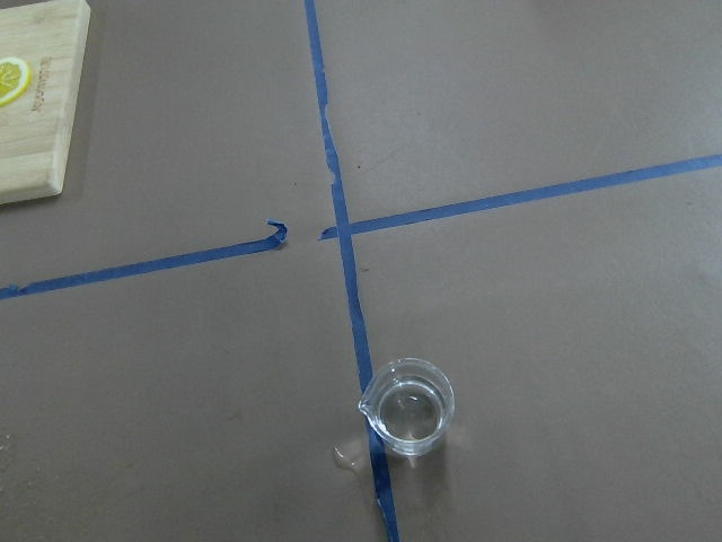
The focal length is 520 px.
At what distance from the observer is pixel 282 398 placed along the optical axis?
1.183 feet

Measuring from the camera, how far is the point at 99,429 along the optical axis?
14.30 inches

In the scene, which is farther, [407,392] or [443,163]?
[443,163]

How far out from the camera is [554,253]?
0.388m

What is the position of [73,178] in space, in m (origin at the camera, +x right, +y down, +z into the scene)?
(-0.255, -0.080, 0.460)

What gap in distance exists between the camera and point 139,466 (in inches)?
13.77

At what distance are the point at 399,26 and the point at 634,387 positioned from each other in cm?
37.9

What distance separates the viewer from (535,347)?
0.360m

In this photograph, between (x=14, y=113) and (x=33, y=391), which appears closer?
(x=33, y=391)

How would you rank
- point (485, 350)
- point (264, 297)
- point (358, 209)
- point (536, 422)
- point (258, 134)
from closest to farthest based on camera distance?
point (536, 422) < point (485, 350) < point (264, 297) < point (358, 209) < point (258, 134)

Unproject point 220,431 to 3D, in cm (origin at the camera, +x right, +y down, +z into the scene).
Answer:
(-9.6, 11.1, 35.5)

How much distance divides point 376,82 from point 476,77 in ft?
0.295

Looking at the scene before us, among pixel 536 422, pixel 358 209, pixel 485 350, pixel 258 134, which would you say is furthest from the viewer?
pixel 258 134

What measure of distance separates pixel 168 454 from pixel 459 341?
0.213 meters

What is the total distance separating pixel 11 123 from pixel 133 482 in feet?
1.129

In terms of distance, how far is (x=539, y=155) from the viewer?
42.6 cm

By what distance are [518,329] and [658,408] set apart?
99 mm

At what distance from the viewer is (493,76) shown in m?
0.466

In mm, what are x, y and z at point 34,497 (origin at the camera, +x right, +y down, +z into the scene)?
(-220, 153, 347)

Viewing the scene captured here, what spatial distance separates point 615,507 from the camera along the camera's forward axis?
0.314m

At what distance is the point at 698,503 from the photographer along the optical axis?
31.1 cm

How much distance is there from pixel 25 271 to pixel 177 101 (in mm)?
200

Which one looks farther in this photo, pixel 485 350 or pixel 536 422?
pixel 485 350
